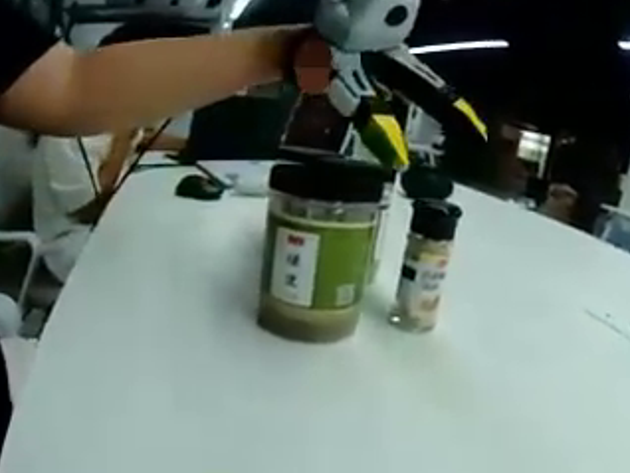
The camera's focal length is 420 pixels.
Assuming the lens faces south, is the green jar @ (327, 200) west or east of the small spice bottle @ (428, 250)?
east
In this frame rotated by 180 degrees, is the green jar @ (327, 200) to the left or right of the small spice bottle @ (428, 250)?
right
